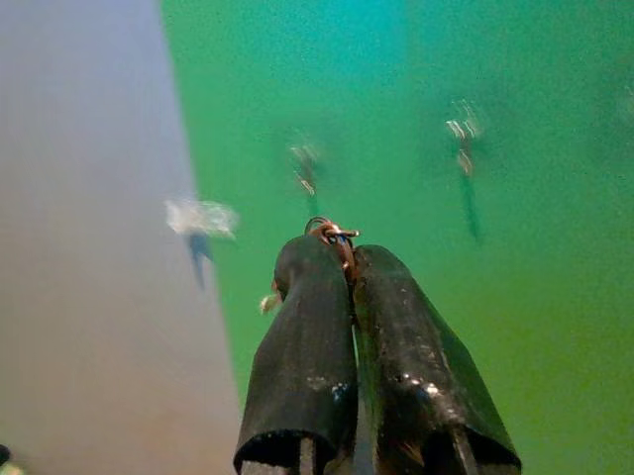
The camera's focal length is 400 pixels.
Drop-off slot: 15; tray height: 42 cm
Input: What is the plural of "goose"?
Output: Geese
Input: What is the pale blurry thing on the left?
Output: A clear, shiny fitting, probably a hook
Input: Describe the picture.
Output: Two black gripper fingers hold a small metal ring in front of a green and grey surface with blurry hook-like fittings on it.
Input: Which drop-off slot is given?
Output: Slot 15
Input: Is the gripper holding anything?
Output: Yes, it is holding something small and metallic with a ring at its fingertips.
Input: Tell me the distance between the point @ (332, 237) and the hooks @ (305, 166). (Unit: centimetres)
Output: 14.9 centimeters.
